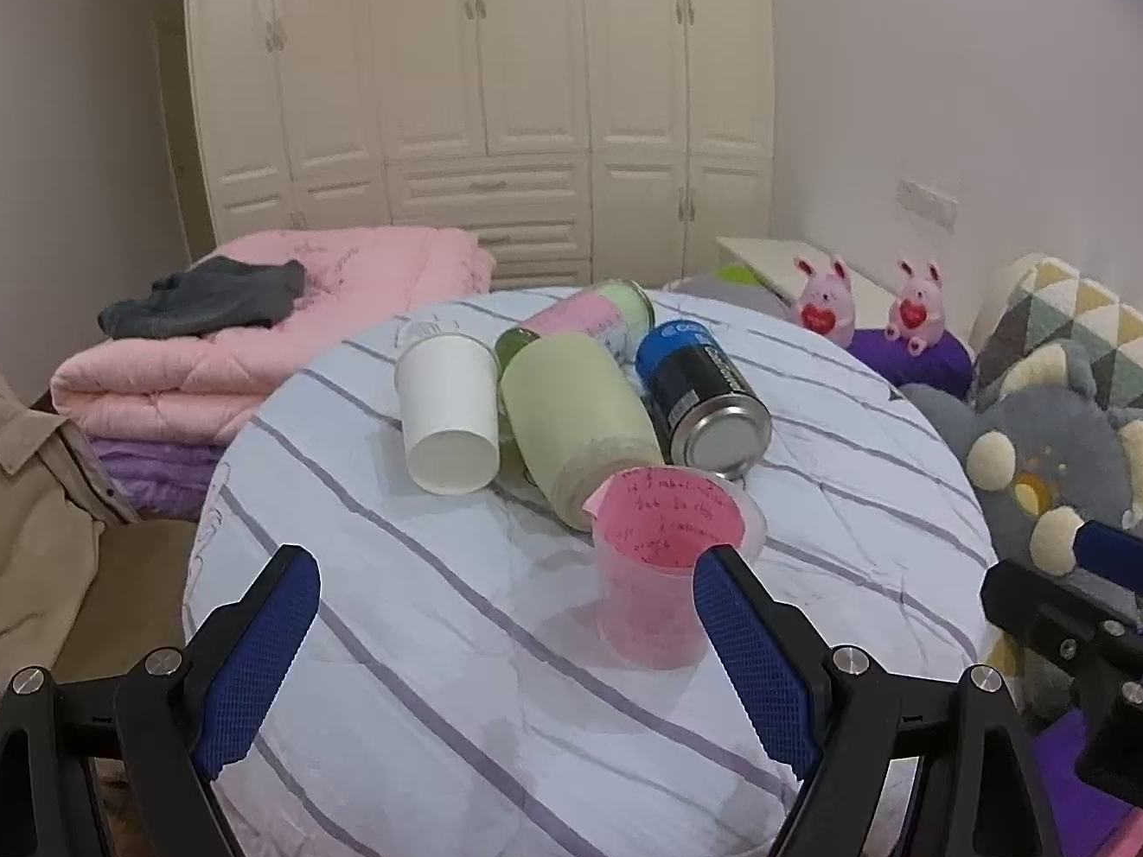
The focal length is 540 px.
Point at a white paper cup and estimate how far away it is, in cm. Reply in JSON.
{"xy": [445, 412], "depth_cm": 29.7}
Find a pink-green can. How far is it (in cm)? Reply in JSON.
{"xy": [584, 313], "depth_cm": 38.5}
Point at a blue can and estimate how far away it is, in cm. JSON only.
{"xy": [705, 390], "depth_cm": 28.9}
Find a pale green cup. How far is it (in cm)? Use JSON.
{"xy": [579, 425], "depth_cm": 26.7}
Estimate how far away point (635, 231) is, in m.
2.05
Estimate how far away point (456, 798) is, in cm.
15.8
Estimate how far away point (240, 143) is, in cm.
180.6
